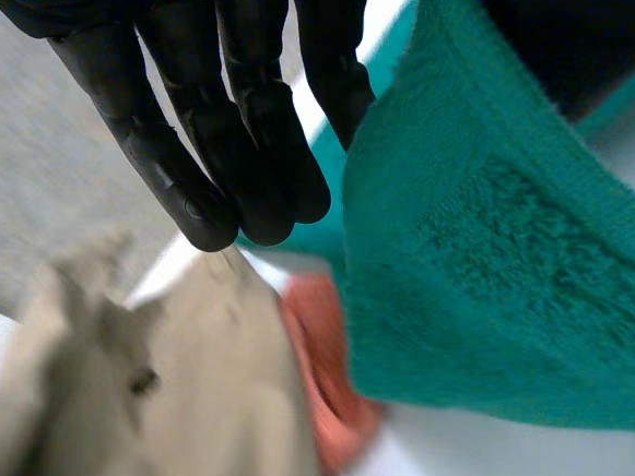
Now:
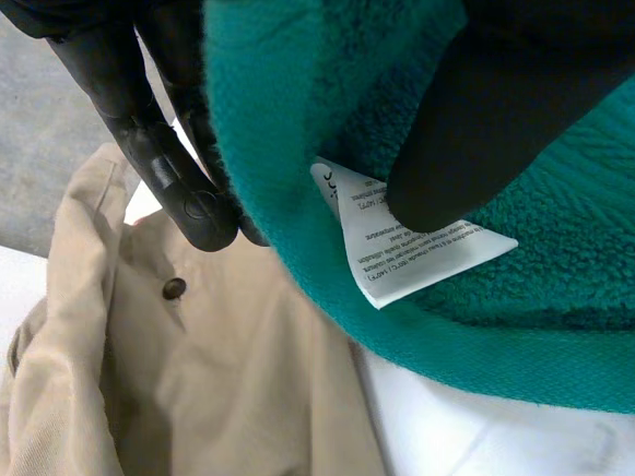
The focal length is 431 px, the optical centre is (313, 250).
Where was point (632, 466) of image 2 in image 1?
out of view
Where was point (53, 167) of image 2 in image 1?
[71, 242]
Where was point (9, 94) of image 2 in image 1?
[46, 171]
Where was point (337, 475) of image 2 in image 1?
out of view
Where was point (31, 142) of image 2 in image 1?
[56, 216]
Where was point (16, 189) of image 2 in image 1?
[30, 259]
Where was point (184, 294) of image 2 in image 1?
[152, 390]
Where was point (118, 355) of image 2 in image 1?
[45, 458]
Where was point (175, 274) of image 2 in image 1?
[150, 366]
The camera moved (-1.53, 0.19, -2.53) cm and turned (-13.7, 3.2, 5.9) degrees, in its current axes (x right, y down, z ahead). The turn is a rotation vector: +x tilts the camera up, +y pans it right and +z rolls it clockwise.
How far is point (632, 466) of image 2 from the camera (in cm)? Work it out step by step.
In image 1: out of view, so can't triangulate
Depth by eye ~ 13.1 cm
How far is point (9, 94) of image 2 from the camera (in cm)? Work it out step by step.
In image 1: (46, 171)
Lens distortion: small
Without the rotation = (46, 171) rotated by (13.7, -3.2, -5.9) degrees = (-22, 85)
Parallax in x = -22 - 9 = -31 px
Pixels from centre = -22 - 313 = -335 px
Depth = (focal length * move right - pixels from centre * move ahead) / parallax = (431 * (-1.53) - (-335) * (-2.53)) / (-31) = (-659.43 - 847.55) / (-31) = -1506.98 / (-31) = 48.6 cm
